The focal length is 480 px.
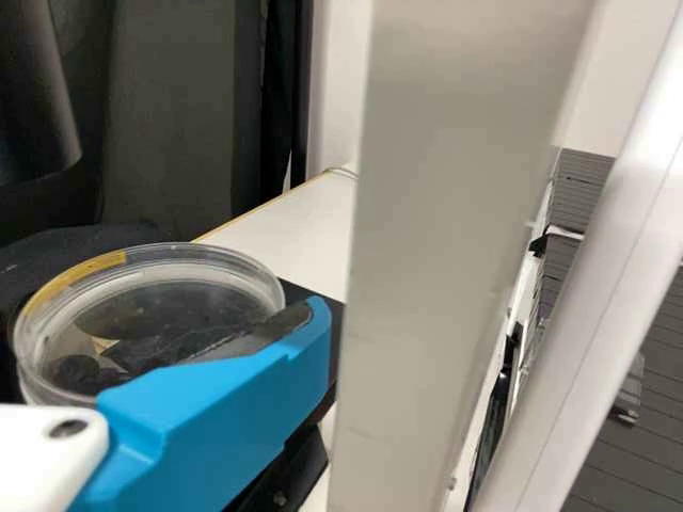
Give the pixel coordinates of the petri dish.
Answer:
(140,321)

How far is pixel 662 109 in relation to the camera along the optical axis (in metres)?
0.111
